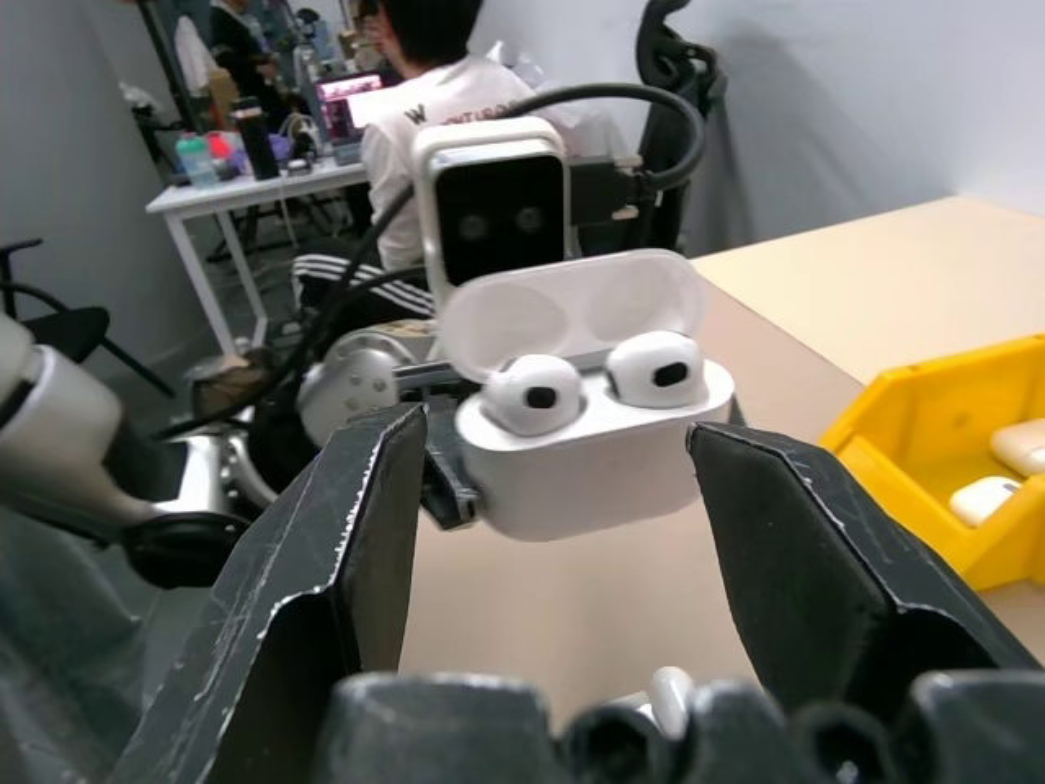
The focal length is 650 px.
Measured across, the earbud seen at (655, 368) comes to 2.1 centimetres.
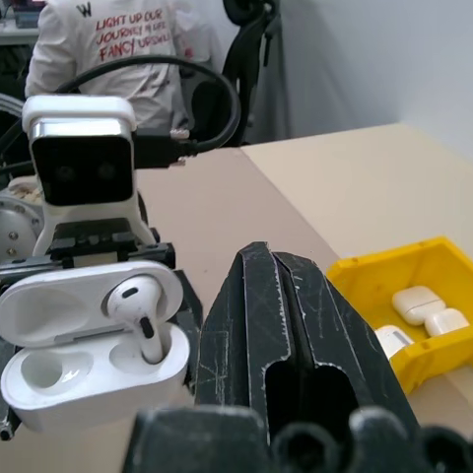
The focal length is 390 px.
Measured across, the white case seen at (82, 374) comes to 6.2 centimetres.
